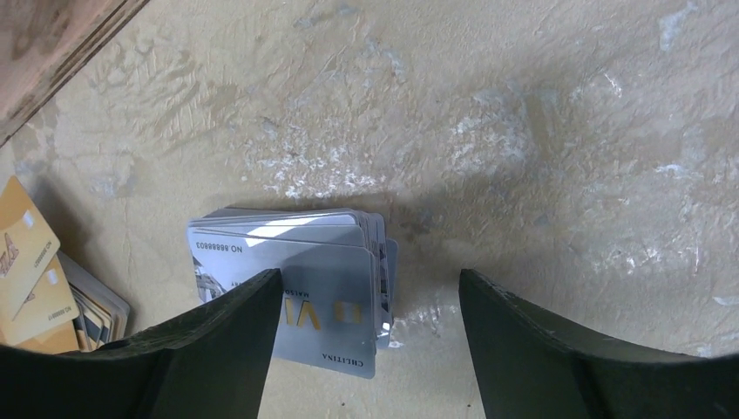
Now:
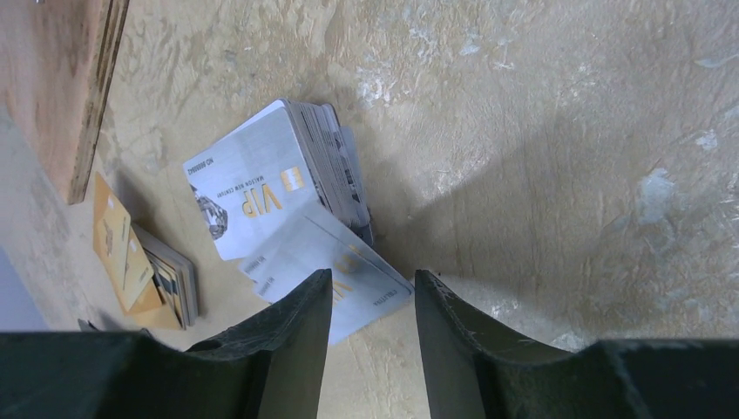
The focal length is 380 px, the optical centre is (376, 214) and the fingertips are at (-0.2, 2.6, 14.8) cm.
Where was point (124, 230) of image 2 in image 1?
[42, 256]
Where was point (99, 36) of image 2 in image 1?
[83, 36]
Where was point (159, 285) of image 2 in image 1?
[80, 328]
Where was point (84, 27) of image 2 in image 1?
[60, 17]
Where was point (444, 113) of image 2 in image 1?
[499, 265]
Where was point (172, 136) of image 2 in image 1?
[150, 170]
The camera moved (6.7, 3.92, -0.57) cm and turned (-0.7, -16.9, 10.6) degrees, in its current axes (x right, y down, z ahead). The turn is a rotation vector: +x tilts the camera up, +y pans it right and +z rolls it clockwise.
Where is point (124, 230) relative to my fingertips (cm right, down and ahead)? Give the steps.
Match in image 1: (42, 256)
Lens distortion: small
With the camera's turn undone = (42, 256) rotated by (0.7, 16.9, -10.6) degrees = (213, 285)
Disparity in x = 213 - 124 = 89 px
Pixels from centre = 213 - 376 = -163 px
Depth = (focal length · move right - pixels from centre · move ahead) / disparity = (380 · 6.7 - (-163) · (-0.57)) / 89 = (2546 - 92.91) / 89 = 2453.09 / 89 = 27.6 cm
Right of the camera ≈ -18.6 cm
Down from the camera ≈ 1.2 cm
Offset = (right, down, depth) - fingertips = (-18.6, 1.2, 27.6) - (-0.2, 2.6, 14.8) = (-18.4, -1.4, 12.8) cm
Between the fingers? no
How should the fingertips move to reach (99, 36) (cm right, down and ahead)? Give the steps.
Match in image 1: (83, 36)
Lens distortion: small
With the camera's turn undone = (83, 36) rotated by (0.7, 16.9, -10.6) degrees = (209, 98)
Disparity in x = 209 - 99 = 110 px
Pixels from centre = 209 - 376 = -167 px
Depth = (focal length · move right - pixels from centre · move ahead) / disparity = (380 · 6.7 - (-167) · (-0.57)) / 110 = (2546 - 95.19) / 110 = 2450.81 / 110 = 22.3 cm
Right of the camera ≈ -16.5 cm
Down from the camera ≈ -10.6 cm
Offset = (right, down, depth) - fingertips = (-16.5, -10.6, 22.3) - (-0.2, 2.6, 14.8) = (-16.3, -13.2, 7.5) cm
Between the fingers? no
